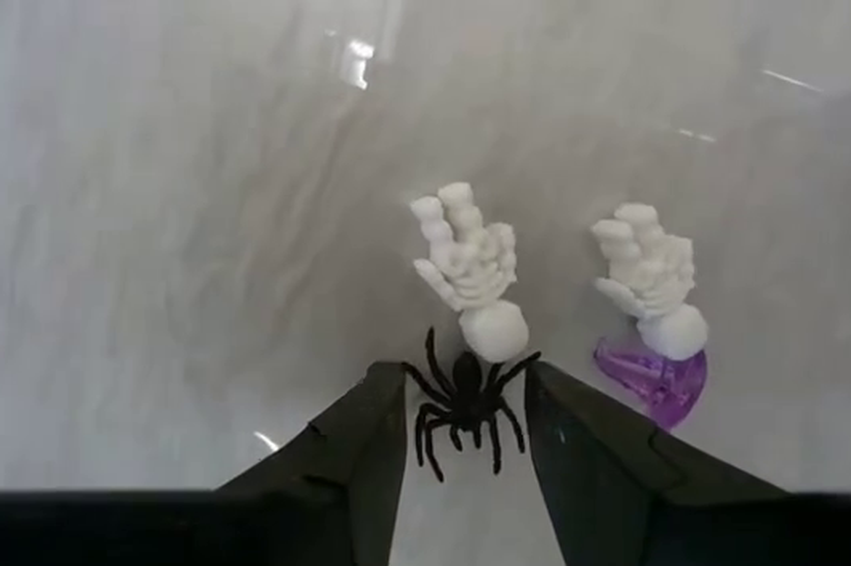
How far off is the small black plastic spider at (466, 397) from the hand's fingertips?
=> That's about 1.7 centimeters.
